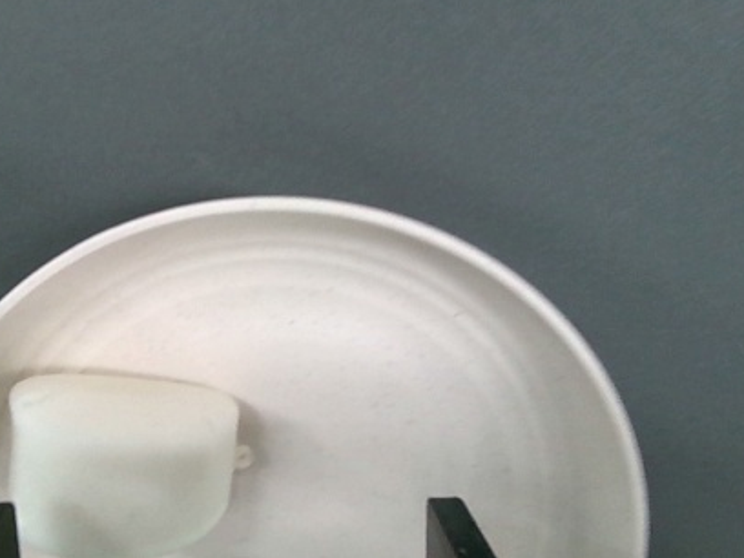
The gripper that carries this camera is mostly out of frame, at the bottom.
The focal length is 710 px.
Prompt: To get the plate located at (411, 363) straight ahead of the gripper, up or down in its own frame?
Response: Up.

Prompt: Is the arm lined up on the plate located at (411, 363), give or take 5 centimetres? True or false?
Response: False.

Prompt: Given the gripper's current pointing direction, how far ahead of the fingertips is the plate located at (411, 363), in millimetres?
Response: 38 millimetres.

